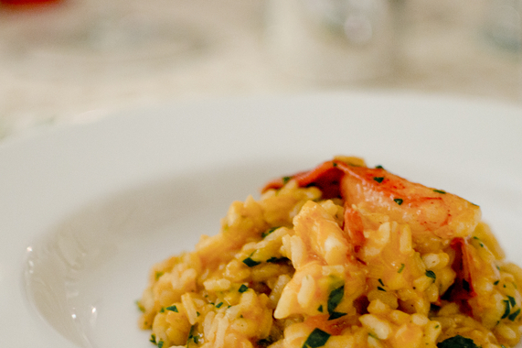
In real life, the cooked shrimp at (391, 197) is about 6 cm long.
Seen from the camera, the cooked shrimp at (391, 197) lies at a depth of 30 cm.
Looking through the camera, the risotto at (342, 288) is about 28 cm away.
